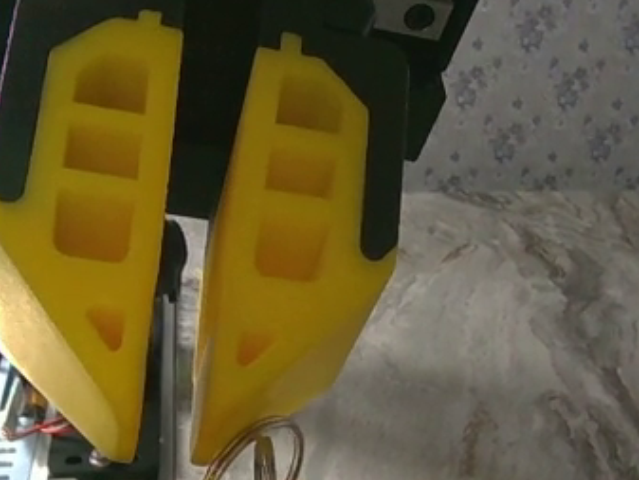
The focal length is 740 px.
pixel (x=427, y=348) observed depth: 58.6cm
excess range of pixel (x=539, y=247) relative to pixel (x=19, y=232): 62.6cm
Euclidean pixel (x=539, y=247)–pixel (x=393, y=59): 62.9cm
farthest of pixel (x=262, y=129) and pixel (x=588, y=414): pixel (x=588, y=414)
